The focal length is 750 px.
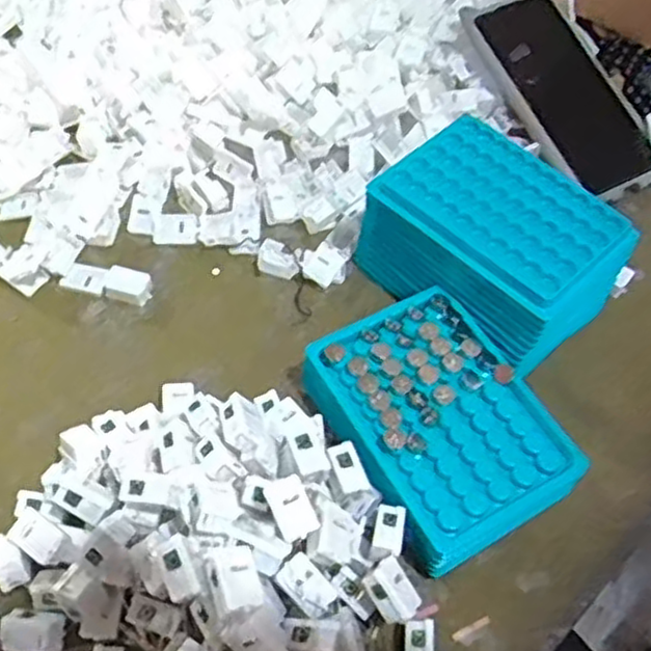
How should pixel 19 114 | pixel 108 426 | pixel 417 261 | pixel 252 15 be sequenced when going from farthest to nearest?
1. pixel 252 15
2. pixel 19 114
3. pixel 417 261
4. pixel 108 426

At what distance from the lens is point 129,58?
53.6 cm

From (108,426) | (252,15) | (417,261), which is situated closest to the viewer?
(108,426)

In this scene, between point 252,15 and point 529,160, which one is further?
point 252,15

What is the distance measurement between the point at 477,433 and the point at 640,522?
105 millimetres

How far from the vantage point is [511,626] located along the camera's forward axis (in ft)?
1.216

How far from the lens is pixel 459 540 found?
0.362 metres

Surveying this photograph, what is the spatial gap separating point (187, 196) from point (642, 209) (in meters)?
0.313

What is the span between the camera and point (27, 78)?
514 mm

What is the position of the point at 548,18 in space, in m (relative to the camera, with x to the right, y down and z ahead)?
(0.166, -0.228, 0.570)

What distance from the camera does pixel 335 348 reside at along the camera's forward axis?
40.4cm

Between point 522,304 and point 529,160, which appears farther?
point 529,160

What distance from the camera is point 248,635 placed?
0.296 meters

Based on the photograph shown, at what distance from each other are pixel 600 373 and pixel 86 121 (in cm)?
37.9

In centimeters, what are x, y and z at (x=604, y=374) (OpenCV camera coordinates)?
(16.9, 3.0, 45.4)

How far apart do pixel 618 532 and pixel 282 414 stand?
0.632 ft

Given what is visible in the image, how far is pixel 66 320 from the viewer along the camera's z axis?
44.3 cm

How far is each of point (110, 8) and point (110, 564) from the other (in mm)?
409

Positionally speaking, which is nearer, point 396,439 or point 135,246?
point 396,439

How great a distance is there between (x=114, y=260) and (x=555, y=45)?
0.366 meters

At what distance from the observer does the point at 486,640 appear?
1.190ft

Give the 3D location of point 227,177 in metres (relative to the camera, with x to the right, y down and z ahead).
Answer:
(-0.066, -0.100, 0.510)

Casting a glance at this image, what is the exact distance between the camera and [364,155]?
51.3cm
